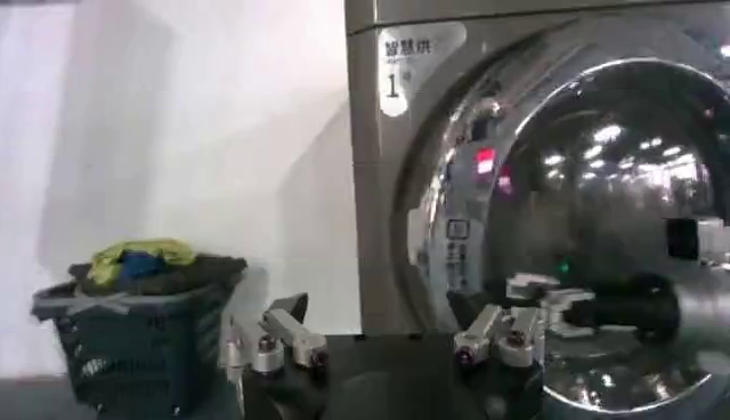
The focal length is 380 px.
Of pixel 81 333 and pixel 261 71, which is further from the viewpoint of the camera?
pixel 261 71

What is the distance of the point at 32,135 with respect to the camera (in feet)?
3.863

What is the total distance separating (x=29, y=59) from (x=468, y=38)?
1361 millimetres

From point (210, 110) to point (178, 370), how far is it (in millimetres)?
771

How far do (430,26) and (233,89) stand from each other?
2.798 ft

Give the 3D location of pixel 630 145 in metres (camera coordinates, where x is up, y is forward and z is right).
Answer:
(0.098, 0.530, 0.375)

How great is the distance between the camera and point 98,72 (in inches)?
45.81

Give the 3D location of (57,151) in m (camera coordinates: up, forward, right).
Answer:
(0.202, 1.185, -0.979)

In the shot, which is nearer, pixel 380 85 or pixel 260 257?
pixel 380 85

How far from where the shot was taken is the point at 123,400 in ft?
3.254

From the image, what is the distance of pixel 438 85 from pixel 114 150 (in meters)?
1.126

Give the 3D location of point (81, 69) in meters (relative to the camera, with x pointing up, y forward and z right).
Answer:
(0.453, 1.161, -0.885)

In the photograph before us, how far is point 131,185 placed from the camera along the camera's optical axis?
1.207m

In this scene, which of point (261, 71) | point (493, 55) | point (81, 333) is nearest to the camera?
point (493, 55)

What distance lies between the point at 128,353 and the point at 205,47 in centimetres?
91.0

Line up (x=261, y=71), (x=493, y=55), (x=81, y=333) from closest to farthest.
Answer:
1. (x=493, y=55)
2. (x=81, y=333)
3. (x=261, y=71)

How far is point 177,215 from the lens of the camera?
122.6 cm

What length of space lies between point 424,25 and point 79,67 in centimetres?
118.4

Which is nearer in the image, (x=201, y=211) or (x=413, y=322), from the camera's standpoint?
(x=413, y=322)

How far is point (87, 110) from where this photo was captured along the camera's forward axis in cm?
117.5

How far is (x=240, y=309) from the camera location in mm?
1281

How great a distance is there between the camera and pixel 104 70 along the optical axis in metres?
1.163

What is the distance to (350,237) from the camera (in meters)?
1.266
